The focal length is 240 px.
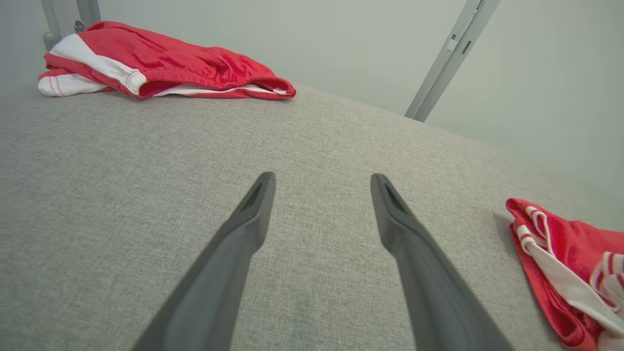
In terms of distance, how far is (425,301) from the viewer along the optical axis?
0.059 metres

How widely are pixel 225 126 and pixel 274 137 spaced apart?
0.178 feet

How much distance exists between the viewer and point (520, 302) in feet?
0.625

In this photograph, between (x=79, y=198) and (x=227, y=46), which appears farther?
(x=227, y=46)

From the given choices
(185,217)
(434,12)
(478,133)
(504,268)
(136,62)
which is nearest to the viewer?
(185,217)

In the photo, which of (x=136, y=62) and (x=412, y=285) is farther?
(x=136, y=62)

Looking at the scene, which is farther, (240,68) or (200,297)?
(240,68)

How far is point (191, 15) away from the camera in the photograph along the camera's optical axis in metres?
0.644

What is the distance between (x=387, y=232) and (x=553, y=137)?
0.998 m

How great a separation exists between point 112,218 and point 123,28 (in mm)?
272

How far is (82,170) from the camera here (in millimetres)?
178

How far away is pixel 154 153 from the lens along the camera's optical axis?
20.7 cm

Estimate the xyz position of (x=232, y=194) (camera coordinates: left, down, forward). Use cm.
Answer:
(6.6, 2.2, 19.6)

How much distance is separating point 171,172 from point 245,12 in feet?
1.982

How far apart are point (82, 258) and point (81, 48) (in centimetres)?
26.3

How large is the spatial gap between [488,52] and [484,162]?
1.449 feet

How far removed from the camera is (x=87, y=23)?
67.6 centimetres

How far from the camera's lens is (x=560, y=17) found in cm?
54.3

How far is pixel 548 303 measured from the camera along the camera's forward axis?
7.37 inches

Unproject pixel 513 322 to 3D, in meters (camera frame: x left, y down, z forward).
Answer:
(-0.159, 0.123, 0.177)

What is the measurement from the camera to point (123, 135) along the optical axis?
0.213 metres

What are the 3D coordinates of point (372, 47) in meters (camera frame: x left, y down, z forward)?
(-0.164, -0.330, 0.642)

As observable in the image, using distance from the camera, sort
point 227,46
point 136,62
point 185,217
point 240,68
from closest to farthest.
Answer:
point 185,217
point 136,62
point 240,68
point 227,46
